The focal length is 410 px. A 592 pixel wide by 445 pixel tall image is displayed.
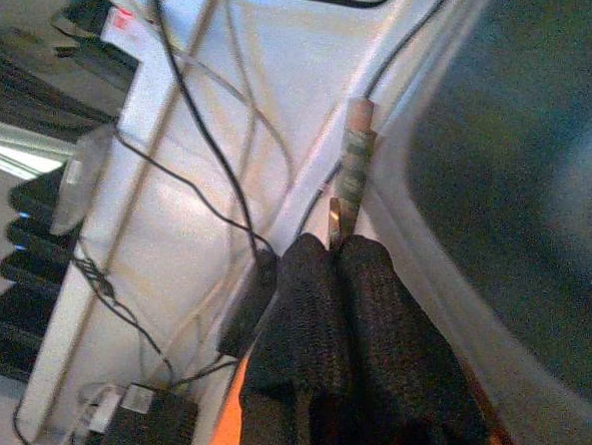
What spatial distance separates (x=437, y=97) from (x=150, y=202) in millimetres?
344

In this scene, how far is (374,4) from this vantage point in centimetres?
34.6

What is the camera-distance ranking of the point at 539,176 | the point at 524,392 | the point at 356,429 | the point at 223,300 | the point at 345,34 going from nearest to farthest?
the point at 356,429 → the point at 524,392 → the point at 539,176 → the point at 345,34 → the point at 223,300

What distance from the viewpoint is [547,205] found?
34.6 centimetres

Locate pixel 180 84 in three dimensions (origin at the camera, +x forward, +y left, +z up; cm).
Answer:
(37.6, 10.6, 12.7)

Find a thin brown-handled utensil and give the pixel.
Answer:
(354, 157)

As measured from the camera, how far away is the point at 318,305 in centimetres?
6.8

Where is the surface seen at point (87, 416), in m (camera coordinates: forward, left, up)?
(0.623, 0.323, -0.301)

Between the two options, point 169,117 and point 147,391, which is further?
point 147,391

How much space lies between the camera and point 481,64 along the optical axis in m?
0.339

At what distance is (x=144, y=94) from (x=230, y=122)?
9.3cm

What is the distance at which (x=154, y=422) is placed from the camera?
0.543 metres

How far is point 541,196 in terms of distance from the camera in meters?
0.349

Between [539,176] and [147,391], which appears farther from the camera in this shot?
[147,391]

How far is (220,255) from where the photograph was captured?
52.9cm

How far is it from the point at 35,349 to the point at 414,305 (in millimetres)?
760

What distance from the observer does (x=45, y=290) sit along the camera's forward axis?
0.607m

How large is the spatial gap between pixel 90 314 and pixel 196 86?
364 millimetres
